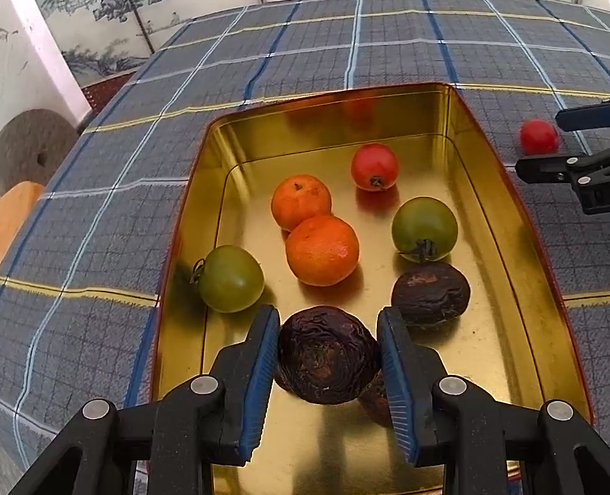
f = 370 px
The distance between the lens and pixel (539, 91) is 27.5 cm.
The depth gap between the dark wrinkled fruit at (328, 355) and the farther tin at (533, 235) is 3.8 cm.
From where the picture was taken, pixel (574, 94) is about 26.4 cm away.
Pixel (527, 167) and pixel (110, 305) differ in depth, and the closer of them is pixel (527, 167).
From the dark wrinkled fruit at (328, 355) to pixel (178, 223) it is 12.1 cm.
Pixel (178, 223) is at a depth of 19.0 cm.
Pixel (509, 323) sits 17.0 cm from the camera.
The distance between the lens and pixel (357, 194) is 24.2 cm.
